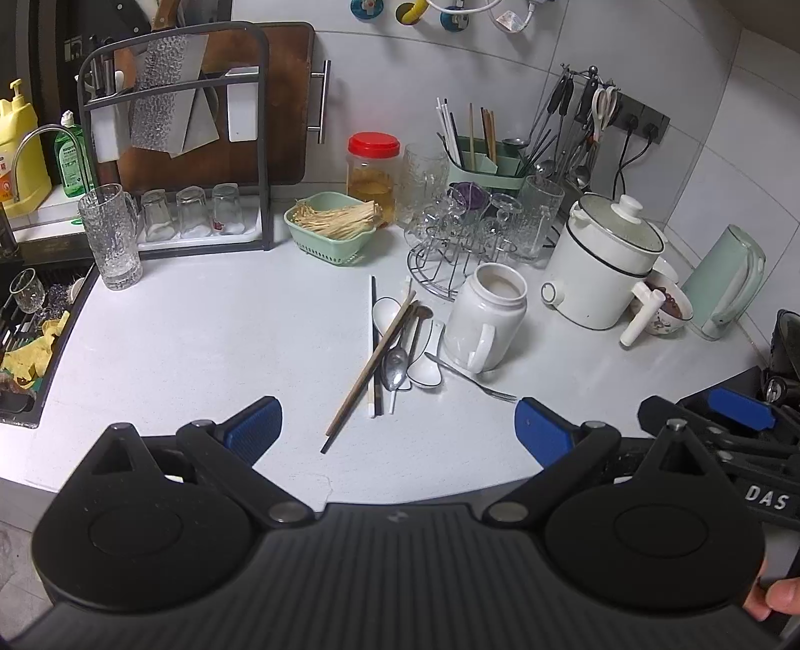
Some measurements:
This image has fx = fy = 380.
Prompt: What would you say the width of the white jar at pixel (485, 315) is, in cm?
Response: 8.4 centimetres

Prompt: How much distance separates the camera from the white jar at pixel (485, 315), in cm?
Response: 41.8 centimetres

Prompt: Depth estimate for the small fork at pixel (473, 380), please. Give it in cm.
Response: 46.7 centimetres

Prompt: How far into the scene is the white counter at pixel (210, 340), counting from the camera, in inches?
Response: 17.4 inches

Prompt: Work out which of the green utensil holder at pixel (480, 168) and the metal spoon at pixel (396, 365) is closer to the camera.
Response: The metal spoon

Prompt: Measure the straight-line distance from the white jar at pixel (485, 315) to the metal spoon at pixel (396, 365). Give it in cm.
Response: 12.6 centimetres

